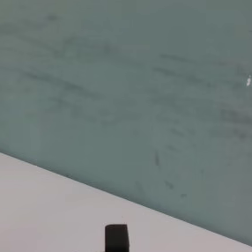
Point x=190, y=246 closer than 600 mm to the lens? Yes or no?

yes

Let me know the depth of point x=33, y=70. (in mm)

about 575 mm

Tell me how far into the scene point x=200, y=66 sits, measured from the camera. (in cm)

about 43.7 cm

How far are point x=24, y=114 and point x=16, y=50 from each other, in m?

about 0.070 m

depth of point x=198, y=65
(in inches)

about 17.2 in

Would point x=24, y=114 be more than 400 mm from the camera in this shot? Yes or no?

yes

